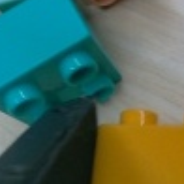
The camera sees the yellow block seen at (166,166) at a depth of 8.6 centimetres.
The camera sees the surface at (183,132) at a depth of 8.7 centimetres.
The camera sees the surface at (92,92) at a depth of 12.6 centimetres.
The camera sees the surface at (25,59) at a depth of 10.9 centimetres.
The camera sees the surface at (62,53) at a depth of 10.7 centimetres.
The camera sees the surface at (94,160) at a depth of 9.2 centimetres.
